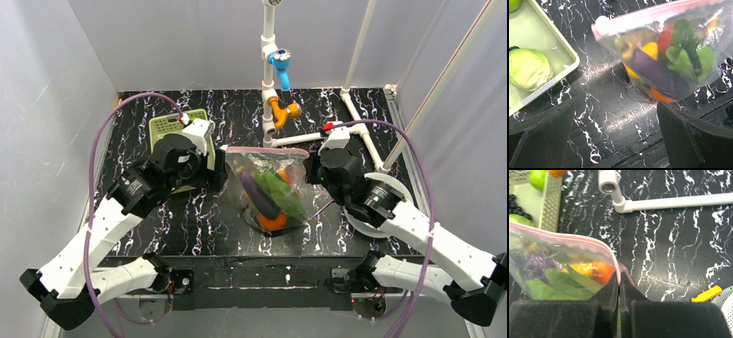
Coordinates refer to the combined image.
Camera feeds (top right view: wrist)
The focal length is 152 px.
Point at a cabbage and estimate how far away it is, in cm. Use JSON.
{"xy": [526, 69], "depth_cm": 28.3}
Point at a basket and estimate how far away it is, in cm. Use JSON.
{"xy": [561, 75], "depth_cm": 30.8}
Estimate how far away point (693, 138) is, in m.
0.08
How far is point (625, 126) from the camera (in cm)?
40.7
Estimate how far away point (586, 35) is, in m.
0.41
